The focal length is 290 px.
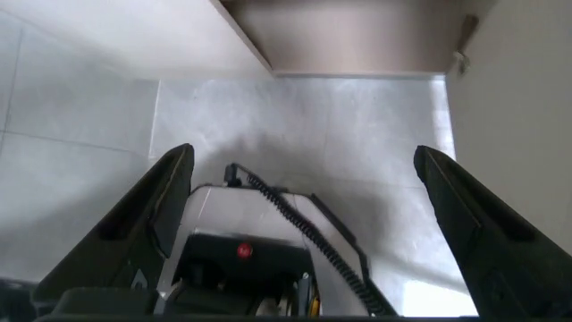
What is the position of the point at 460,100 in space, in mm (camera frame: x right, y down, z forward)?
(299, -100, 495)

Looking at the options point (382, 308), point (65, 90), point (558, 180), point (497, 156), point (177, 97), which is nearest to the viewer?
point (558, 180)

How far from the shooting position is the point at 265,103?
33.15 inches

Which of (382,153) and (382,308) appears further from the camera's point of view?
(382,153)

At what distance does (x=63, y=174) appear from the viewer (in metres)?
0.683

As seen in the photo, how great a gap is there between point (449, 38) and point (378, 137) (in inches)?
10.36

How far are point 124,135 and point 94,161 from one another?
0.380 ft

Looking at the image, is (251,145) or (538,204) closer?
(538,204)

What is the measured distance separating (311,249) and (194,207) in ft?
0.835

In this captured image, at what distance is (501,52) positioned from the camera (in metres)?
0.336

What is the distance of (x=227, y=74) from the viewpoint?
0.720m

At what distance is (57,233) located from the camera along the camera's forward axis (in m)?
0.688

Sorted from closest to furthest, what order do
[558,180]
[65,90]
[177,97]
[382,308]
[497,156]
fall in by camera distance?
[558,180], [497,156], [382,308], [65,90], [177,97]

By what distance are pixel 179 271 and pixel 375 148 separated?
0.535 metres

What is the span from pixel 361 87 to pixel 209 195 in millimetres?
473

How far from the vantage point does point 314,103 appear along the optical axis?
0.803m

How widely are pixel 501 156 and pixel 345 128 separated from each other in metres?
0.432

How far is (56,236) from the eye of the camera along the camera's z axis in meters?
0.687

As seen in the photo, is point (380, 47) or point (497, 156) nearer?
point (497, 156)

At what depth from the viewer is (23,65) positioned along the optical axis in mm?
582

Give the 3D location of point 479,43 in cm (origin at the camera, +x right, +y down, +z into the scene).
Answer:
(26.5, -15.8, 39.5)

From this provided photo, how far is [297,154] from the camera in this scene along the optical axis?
0.801 m

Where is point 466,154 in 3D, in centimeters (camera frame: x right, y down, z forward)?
(30.6, -0.9, 49.1)
